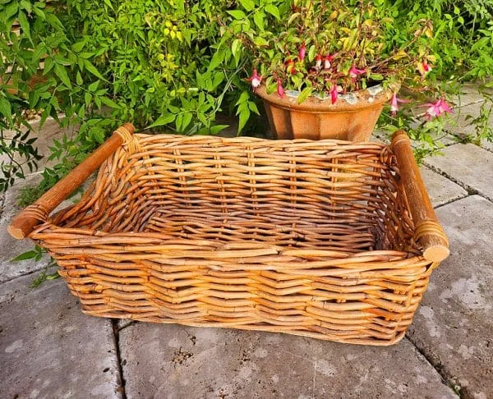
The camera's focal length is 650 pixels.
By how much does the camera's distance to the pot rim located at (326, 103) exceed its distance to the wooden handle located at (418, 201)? 27.9 cm
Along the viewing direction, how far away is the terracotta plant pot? 123.3 cm
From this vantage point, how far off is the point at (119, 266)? 97.0 cm
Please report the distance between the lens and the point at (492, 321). 103.2 cm
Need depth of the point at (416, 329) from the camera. 102.2 cm
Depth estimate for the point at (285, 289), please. 93.2 cm
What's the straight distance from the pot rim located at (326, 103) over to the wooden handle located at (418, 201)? 34.6 cm
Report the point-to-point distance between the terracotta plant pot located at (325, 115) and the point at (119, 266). 50.1 cm
